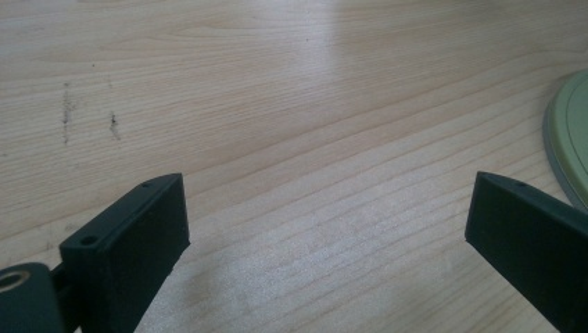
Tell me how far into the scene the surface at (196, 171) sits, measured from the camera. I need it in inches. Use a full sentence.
The camera is separated from the surface at (196, 171) by 5.3 in.

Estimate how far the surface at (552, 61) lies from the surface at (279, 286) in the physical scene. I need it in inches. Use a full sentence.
The 3D distance between the surface at (279, 286) and the surface at (552, 61) comes to 8.8 in.

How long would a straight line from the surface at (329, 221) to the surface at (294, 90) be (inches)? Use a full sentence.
Between the surface at (329, 221) and the surface at (294, 90), the distance is 3.0 in.

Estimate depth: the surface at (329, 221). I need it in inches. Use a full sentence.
Measured from the camera, the surface at (329, 221) is 4.9 in away.

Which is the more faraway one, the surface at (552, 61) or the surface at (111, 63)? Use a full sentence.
Given the surface at (552, 61) and the surface at (111, 63), the farther one from the lens is the surface at (552, 61).

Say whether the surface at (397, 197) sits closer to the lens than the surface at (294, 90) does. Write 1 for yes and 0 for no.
1

